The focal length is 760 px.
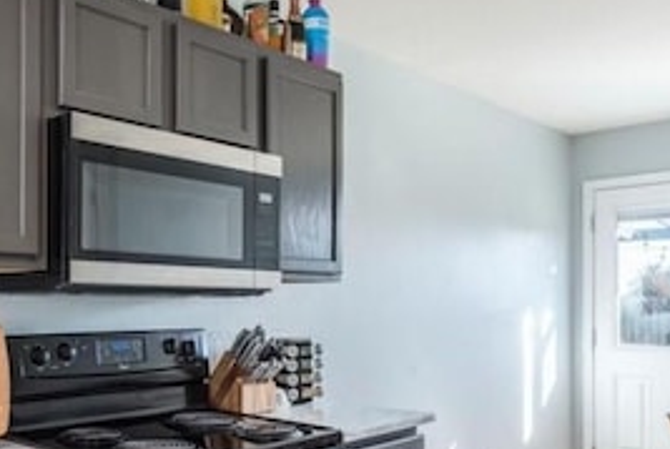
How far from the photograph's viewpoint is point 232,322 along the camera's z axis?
2.75 meters

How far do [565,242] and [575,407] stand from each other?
3.70 ft

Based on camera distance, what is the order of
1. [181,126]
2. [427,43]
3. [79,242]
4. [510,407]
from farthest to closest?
[510,407] > [427,43] > [181,126] > [79,242]

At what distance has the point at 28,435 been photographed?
1.89 meters

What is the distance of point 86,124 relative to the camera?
187 cm

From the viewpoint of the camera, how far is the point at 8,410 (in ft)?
5.98

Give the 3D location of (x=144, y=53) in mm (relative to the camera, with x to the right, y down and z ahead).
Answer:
(-541, -473, 2117)

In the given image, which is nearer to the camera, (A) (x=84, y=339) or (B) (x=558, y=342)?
(A) (x=84, y=339)

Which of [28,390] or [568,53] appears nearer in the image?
[28,390]

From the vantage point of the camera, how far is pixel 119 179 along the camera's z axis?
1954 mm

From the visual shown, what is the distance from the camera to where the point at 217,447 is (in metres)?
1.85

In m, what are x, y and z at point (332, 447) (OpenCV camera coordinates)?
(-0.01, 0.64, 2.14)

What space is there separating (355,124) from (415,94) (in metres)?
0.61

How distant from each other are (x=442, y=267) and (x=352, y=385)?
3.24ft

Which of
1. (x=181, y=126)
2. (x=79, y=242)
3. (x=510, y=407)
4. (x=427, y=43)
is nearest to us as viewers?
(x=79, y=242)

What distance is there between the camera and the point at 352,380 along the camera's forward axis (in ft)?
11.1

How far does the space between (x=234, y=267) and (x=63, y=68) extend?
773 millimetres

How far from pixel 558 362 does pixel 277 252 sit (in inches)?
132

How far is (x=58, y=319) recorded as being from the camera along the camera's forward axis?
2.11 meters

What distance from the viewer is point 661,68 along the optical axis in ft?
13.9

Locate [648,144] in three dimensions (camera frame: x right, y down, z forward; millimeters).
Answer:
(1934, -478, 5380)

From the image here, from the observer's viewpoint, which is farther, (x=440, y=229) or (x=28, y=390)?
(x=440, y=229)

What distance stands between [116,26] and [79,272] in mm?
692
